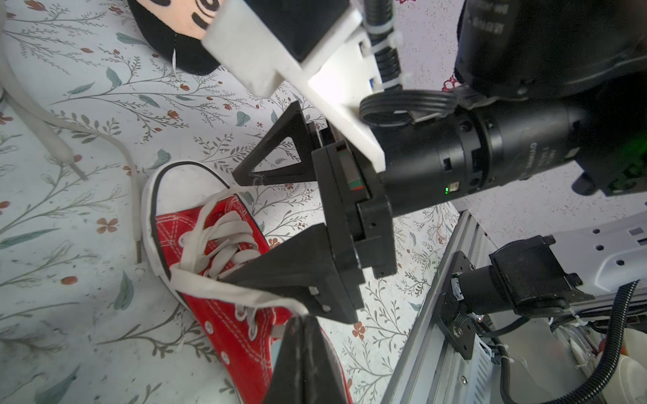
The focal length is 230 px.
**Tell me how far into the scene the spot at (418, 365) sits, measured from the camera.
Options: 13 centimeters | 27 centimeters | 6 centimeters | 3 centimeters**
27 centimeters

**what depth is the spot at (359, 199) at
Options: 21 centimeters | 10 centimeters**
10 centimeters

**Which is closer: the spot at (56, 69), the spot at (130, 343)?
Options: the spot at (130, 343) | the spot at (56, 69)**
the spot at (130, 343)

